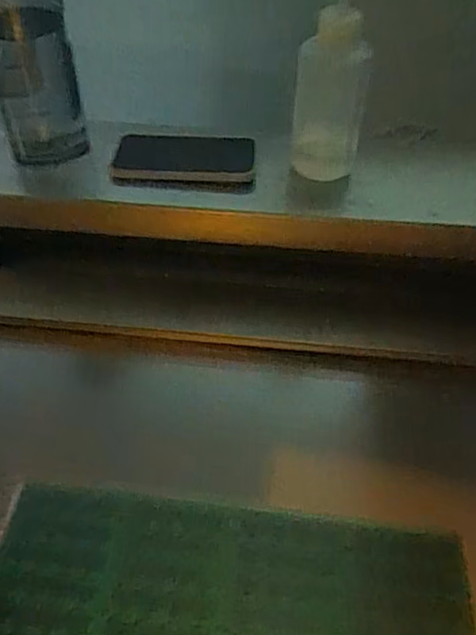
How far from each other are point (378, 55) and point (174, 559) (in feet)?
1.645

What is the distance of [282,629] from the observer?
448 millimetres

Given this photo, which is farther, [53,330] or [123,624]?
[53,330]

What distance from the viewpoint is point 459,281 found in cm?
67.3

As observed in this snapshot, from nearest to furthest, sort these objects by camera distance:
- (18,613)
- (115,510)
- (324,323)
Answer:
(18,613) < (115,510) < (324,323)

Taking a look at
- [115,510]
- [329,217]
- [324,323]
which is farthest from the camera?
[324,323]

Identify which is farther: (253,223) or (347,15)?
(253,223)

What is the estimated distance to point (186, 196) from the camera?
2.046 feet

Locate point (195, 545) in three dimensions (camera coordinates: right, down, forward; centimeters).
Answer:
(-3.5, 18.6, 48.5)

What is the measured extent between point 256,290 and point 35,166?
0.292 m

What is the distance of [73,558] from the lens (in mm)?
472

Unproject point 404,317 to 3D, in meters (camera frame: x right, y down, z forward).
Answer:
(0.201, -0.002, 0.696)

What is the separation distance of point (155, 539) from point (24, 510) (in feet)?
0.363

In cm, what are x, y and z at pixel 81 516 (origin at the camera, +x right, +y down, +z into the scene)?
(-13.0, 16.4, 48.8)

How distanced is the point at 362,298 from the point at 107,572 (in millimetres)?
398

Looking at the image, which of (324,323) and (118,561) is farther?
(324,323)

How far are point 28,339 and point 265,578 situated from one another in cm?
35.4

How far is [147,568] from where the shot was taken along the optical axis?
0.473 metres

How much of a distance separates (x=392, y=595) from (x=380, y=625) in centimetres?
2.4

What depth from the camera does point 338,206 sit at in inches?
23.86

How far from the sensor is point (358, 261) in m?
0.672

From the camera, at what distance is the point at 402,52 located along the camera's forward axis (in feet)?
1.828

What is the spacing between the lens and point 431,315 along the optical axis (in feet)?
2.267
